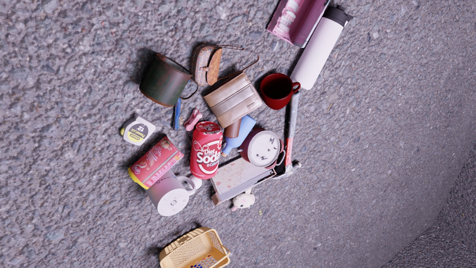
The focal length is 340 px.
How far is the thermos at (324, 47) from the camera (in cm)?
94.1
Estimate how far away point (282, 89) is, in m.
0.882
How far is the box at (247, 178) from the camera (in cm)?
104.7
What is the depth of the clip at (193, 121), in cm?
83.7
